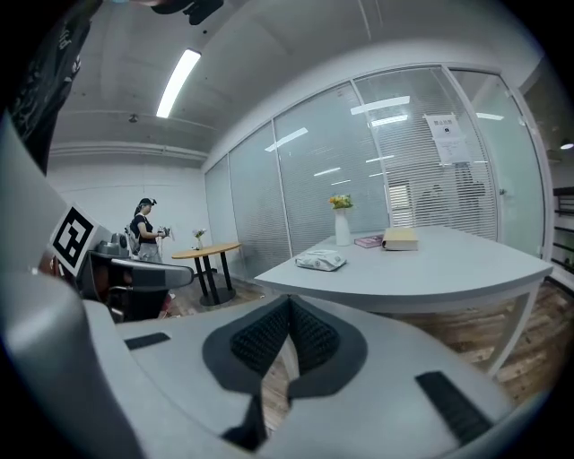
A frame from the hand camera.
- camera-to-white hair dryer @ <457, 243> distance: Not in frame
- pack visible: True
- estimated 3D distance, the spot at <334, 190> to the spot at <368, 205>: 0.36 m
